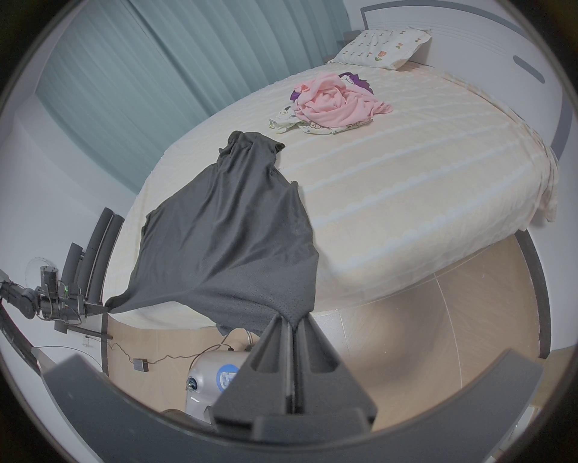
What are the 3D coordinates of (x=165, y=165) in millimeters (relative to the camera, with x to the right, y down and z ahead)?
(-846, -456, 841)

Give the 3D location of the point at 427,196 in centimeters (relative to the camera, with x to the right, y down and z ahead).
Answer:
(21.7, -5.5, 19.2)

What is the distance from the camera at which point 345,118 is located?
304 millimetres

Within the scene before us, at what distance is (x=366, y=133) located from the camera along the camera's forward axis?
0.302m

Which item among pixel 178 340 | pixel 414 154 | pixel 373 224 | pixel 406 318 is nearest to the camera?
pixel 373 224

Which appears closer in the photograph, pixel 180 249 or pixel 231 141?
pixel 180 249

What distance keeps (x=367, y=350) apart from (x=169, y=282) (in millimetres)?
640

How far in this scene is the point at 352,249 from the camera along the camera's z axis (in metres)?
0.206

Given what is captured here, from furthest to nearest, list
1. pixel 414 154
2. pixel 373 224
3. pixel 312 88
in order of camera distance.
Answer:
pixel 312 88, pixel 414 154, pixel 373 224

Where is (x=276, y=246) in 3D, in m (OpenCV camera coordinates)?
(-0.019, 0.022, 0.236)

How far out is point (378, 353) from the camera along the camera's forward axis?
413 mm

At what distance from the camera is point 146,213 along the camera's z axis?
1.836 ft

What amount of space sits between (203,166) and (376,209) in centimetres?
56.7

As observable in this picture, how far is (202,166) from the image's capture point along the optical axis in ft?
1.679

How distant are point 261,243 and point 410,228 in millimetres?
224

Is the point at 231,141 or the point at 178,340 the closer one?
the point at 231,141

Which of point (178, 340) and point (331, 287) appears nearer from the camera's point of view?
point (331, 287)

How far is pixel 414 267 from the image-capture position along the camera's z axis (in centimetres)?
20.5

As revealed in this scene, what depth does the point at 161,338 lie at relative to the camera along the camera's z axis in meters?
0.731

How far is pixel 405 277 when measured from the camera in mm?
227

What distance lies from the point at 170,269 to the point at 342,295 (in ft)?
1.232

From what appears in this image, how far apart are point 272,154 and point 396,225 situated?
31.5 centimetres

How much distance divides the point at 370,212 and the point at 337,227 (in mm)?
57
